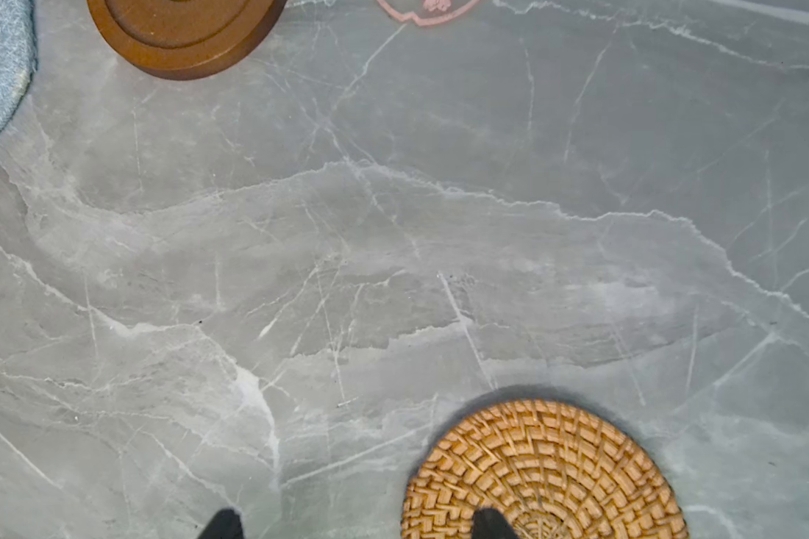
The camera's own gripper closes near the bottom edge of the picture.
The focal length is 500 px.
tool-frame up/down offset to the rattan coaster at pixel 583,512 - Down: 8.3 centimetres.
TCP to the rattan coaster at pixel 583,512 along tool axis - 7.0 centimetres.
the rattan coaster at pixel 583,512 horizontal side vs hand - Right.
